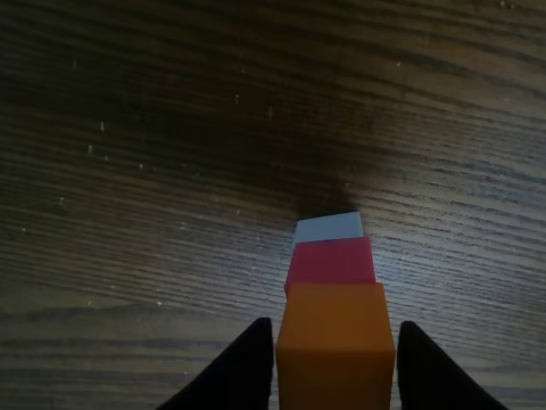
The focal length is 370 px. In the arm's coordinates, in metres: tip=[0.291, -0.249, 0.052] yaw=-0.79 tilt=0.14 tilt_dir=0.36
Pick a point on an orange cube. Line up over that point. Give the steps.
Orange cube: pixel (336, 352)
Where the gripper would land: (330, 342)
Error right in the picture: about 0.001 m
Error up in the picture: about 0.010 m, after correcting for the viewing angle (in raw pixels, the point is below the landing spot)
Picture right, in the arm's axes = (cos(yaw), sin(yaw)) = (cos(-0.79), sin(-0.79)) = (0.704, -0.710)
Picture up, in the arm's axes = (-sin(yaw), cos(yaw)) = (0.710, 0.704)
Move = error right * picture right + error up * picture up = 0.001 * (0.704, -0.710) + 0.010 * (0.710, 0.704) = (0.008, 0.006) m
Goal = tip + move = (0.291, -0.249) + (0.008, 0.006) = (0.299, -0.243) m
Length of the move = sqrt(0.008^2 + 0.006^2) = 0.010 m
Lined up to begin with (within 0.02 m)? 0.010 < 0.02, so yes
